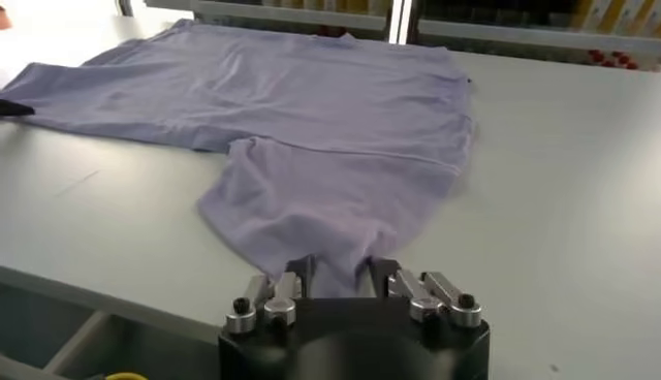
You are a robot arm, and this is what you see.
Input: Find the depth of pixel 591,301. I need it in centimeters. Reply in plain English.
Output: The depth is 21.8 cm.
Input: Find the depth of pixel 570,188. I need it in centimeters. Reply in plain English.
Output: The depth is 30.2 cm.
Input: Find the depth of pixel 252,65. I need it in centimeters. Reply in plain English.
Output: The depth is 49.2 cm.
Input: Find the depth of pixel 635,310. I need it in centimeters. Reply in plain English.
Output: The depth is 21.4 cm.
Input: Find the depth of pixel 349,72. I need it in centimeters. Reply in plain English.
Output: The depth is 48.1 cm.
